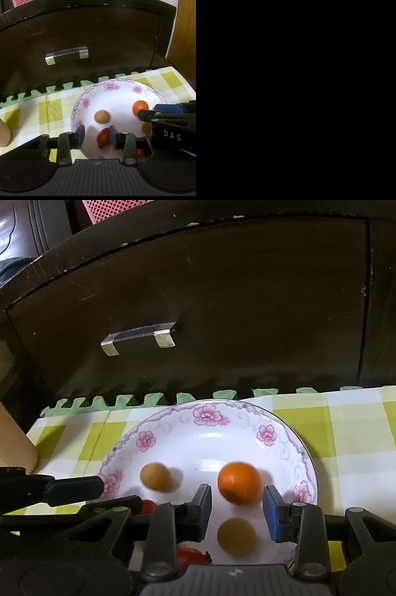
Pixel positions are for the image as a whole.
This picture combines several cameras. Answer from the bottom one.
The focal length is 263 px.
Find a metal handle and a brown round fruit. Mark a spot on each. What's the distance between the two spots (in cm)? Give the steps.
Metal handle: at (137, 334), depth: about 24.3 cm
Brown round fruit: at (155, 476), depth: about 20.7 cm
Gap in the image plane: about 14.1 cm
Depth gap = 24.3 - 20.7 = 3.6 cm
Distance = sqrt(gap in the image plane^2 + depth gap^2) = sqrt(14.1^2 + 3.6^2) = 14.6 cm
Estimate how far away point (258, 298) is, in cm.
21.3
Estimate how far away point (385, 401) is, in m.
0.23
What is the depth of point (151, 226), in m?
0.17
